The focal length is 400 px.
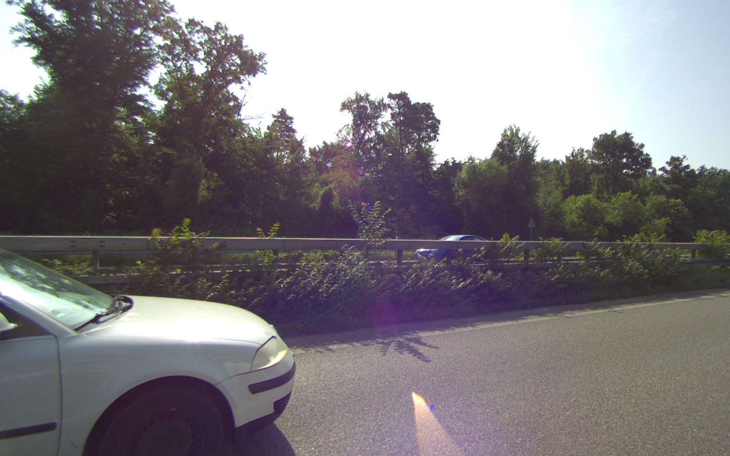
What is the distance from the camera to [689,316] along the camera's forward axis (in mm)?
7257

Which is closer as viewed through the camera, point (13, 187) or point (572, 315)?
point (572, 315)

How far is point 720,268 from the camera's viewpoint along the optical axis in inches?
558

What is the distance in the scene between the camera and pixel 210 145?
42845mm

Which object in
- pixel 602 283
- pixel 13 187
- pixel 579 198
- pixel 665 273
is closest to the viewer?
pixel 602 283

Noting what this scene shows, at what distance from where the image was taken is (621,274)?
1056cm

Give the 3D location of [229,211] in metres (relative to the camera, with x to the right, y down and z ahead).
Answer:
(-10.84, -1.27, 32.57)

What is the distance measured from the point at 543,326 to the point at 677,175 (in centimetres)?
9207

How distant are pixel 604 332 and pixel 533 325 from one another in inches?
40.5

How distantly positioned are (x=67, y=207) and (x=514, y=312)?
1260 inches

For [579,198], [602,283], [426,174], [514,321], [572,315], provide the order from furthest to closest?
[579,198] > [426,174] > [602,283] > [572,315] > [514,321]

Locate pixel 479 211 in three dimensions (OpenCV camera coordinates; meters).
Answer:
(12.86, -1.81, 44.65)

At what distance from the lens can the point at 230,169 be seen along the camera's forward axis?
37.6 metres

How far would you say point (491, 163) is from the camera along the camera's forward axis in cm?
4113

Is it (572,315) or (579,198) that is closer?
(572,315)

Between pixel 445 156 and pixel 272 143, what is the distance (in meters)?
26.7

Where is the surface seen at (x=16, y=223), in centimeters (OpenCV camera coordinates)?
(-2289, -28, 2708)

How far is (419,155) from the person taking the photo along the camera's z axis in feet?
163

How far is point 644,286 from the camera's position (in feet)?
35.8

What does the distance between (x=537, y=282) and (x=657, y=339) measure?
11.3ft

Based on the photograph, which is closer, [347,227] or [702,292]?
[702,292]

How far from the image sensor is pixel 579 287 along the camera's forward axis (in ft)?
31.5

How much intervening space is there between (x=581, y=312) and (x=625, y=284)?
4.18m
